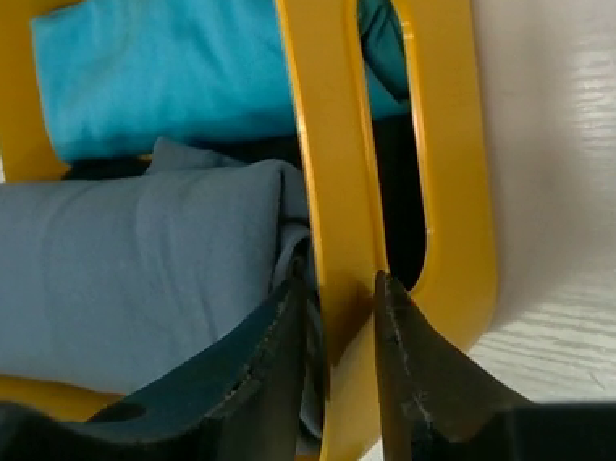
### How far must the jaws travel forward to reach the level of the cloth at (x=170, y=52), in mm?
About 135 mm

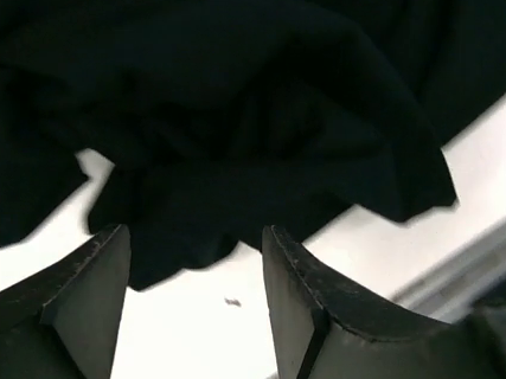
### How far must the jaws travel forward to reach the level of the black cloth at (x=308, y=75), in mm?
About 158 mm

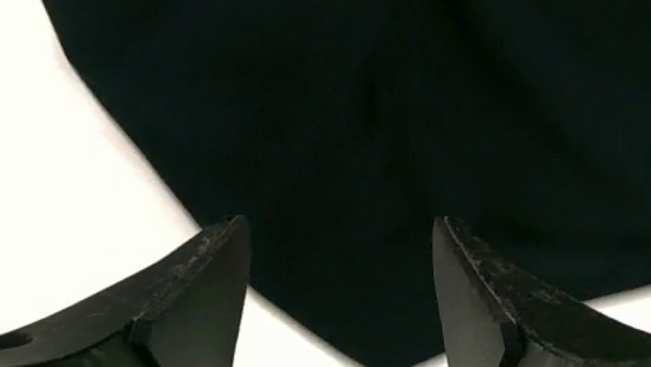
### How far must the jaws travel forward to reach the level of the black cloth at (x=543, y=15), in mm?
About 160 mm

